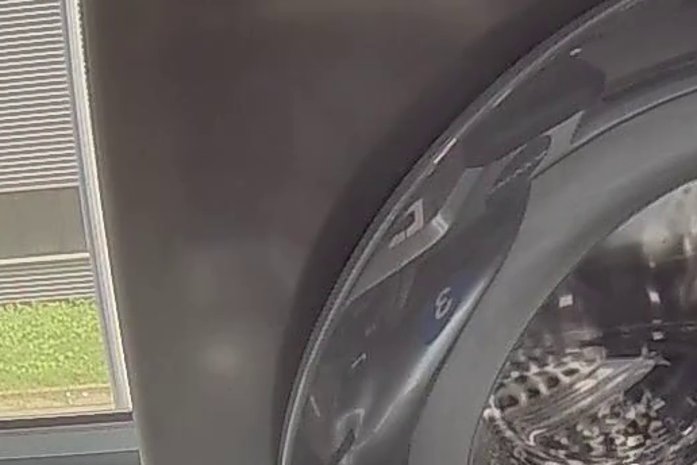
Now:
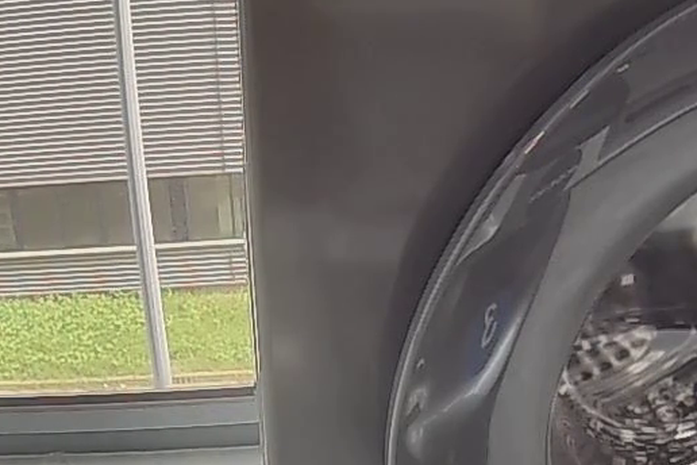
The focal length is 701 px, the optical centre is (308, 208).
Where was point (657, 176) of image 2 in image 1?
[582, 190]
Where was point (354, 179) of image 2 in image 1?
[239, 195]
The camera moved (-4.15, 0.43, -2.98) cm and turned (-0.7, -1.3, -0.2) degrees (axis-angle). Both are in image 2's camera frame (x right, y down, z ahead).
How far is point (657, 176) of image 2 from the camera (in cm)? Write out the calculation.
Same point in image 1: (582, 190)
Lens distortion: too large to triangulate
Estimated depth ≈ 29.6 cm
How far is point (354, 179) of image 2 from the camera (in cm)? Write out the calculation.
Same point in image 1: (239, 195)
Lens distortion: small
With the camera's turn undone = (239, 195) rotated by (0.7, 1.3, 0.2) degrees = (255, 186)
Shift in x = 255 - 354 = -99 px
Pixels from centre = 255 - 308 = -53 px
Depth = (focal length * move right - pixels from centre * move ahead) / shift = (701 * (-4.15) - (-53) * (-2.98)) / (-99) = (-2909.15 - 157.94) / (-99) = -3067.09 / (-99) = 31.0 cm
